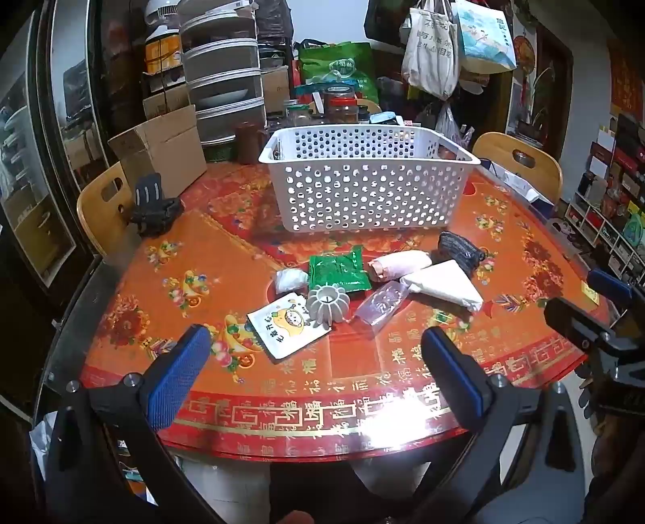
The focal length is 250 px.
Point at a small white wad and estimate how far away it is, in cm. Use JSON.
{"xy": [290, 279], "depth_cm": 27.5}
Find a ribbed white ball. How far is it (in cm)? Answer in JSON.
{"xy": [329, 302], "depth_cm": 23.5}
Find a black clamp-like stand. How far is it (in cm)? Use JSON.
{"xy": [153, 210], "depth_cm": 38.7}
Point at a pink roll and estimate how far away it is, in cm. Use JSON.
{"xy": [399, 264], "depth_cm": 27.5}
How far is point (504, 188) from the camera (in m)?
0.49
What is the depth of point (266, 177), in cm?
55.3
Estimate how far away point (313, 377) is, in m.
0.21
